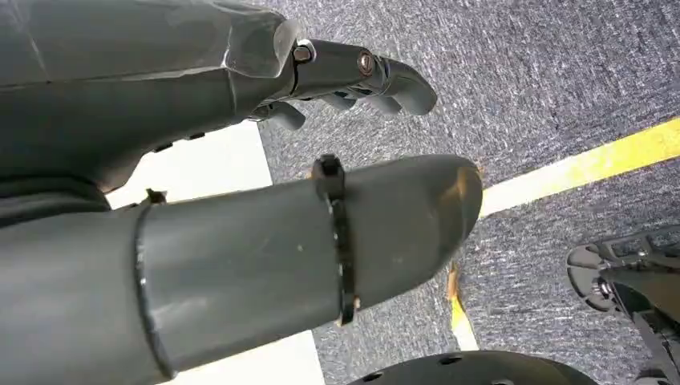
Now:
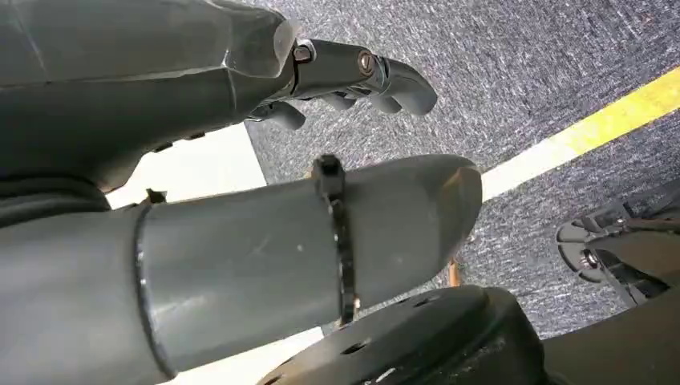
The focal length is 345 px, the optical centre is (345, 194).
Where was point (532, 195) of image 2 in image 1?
[546, 212]
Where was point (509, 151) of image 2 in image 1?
[529, 164]
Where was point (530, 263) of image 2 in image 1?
[534, 281]
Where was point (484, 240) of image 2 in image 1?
[489, 251]
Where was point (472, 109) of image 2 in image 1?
[495, 115]
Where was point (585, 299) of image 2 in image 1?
[587, 325]
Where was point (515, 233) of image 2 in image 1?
[522, 249]
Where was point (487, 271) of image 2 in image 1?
[487, 283]
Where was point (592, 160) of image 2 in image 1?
[618, 185]
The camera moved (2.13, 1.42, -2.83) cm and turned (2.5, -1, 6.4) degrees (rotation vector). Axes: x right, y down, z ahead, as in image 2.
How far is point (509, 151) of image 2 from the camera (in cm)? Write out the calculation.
In image 1: (529, 164)
Lens distortion: small
Corrected for the turn = (529, 164) rotated by (-2.5, 1, -6.4) degrees = (532, 158)
Parallax in x = 532 - 509 = 23 px
Pixels from centre = 532 - 345 = 187 px
Depth = (focal length * move right - pixels from centre * move ahead) / parallax = (345 * 2.13 - 187 * (-2.83)) / 23 = (734.85 - (-529.21)) / 23 = 1264.06 / 23 = 55.0 cm
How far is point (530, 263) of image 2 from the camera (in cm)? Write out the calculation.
In image 1: (534, 281)
Lens distortion: small
Corrected for the turn = (534, 281) rotated by (-2.5, 1, -6.4) degrees = (554, 276)
Parallax in x = 554 - 530 = 24 px
Pixels from centre = 554 - 345 = 209 px
Depth = (focal length * move right - pixels from centre * move ahead) / parallax = (345 * 2.13 - 209 * (-2.83)) / 24 = (734.85 - (-591.47)) / 24 = 1326.32 / 24 = 55.3 cm
